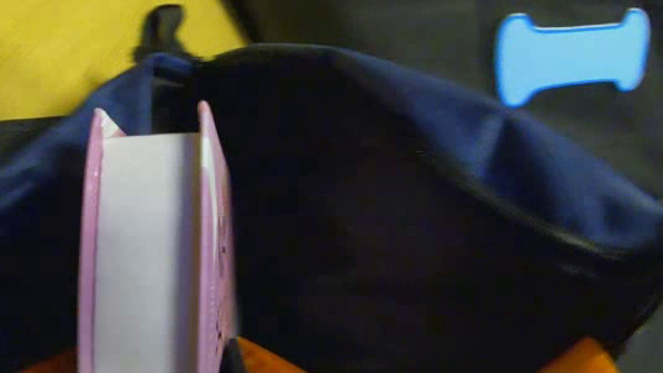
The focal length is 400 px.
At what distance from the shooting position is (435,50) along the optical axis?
1.545 feet

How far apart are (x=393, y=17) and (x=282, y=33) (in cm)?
14.7

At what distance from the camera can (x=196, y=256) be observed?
9.1 cm

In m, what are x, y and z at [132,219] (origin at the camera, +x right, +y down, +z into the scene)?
(-0.049, 0.010, 0.089)

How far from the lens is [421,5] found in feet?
1.37

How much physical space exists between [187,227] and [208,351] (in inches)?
1.51

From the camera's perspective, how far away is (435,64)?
48.6 centimetres

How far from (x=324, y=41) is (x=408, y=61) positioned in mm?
113

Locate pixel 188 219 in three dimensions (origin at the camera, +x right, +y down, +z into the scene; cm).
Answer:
(-3.5, 0.9, 9.3)

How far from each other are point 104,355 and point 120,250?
0.03 meters

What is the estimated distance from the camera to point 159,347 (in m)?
0.09

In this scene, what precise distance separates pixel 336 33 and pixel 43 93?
36.8cm

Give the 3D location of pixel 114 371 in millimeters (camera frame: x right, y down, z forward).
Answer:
(-50, 55, 80)

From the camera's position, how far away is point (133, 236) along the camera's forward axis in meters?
0.09

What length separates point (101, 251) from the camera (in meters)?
0.09

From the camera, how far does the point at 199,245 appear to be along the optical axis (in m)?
0.09

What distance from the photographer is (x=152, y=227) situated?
0.09m

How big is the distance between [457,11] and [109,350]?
49.1 centimetres
